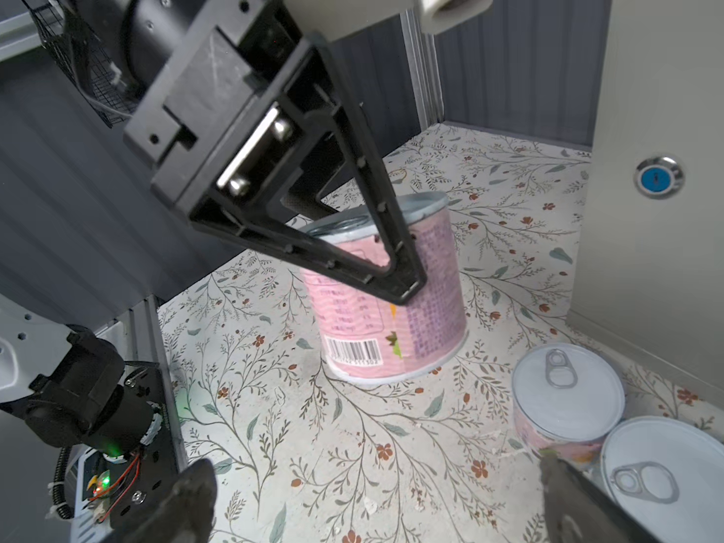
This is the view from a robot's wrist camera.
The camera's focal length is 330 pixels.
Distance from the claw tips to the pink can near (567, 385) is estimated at 8.4 inches.
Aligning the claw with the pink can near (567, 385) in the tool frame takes 5.7 inches to the right and 3.5 inches down.
